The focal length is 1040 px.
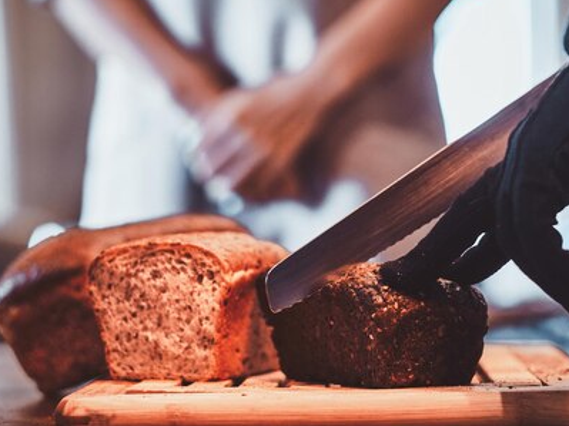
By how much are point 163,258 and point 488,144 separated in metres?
0.32

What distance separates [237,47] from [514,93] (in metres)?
1.19

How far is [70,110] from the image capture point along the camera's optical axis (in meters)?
2.93

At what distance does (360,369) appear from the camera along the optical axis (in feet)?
3.03

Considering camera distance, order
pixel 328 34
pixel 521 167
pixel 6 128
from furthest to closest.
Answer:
pixel 6 128 > pixel 328 34 > pixel 521 167

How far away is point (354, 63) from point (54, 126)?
1.06 metres

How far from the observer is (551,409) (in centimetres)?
83

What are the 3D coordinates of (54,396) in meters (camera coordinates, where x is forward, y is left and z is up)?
(1.09, 0.24, -0.19)

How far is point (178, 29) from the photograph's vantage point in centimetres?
238

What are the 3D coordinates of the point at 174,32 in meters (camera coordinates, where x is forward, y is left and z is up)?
(2.38, 0.25, 0.42)

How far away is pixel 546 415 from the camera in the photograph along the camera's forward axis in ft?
2.73

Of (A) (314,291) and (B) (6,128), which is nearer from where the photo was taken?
(A) (314,291)

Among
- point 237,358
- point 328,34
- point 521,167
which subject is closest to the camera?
point 521,167

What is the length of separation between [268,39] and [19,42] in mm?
912

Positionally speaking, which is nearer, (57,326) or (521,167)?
(521,167)

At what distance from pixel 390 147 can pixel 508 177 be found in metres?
1.57

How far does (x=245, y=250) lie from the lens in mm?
1033

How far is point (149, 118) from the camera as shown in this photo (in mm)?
2392

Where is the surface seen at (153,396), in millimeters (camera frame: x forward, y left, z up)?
(854, 108, -151)

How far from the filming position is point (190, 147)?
7.79 feet

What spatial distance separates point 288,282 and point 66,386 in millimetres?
323

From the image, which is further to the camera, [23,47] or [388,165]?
[23,47]

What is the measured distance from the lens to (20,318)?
1.08 metres
